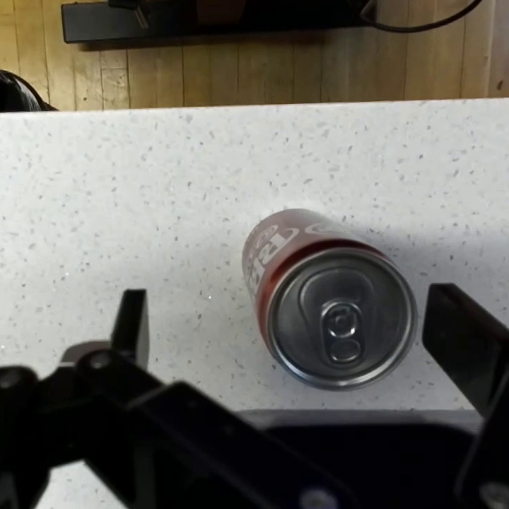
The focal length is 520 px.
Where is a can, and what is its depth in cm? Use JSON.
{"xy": [328, 287], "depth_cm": 19.3}
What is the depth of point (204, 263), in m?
0.301
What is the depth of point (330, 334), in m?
0.195
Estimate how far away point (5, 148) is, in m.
0.290
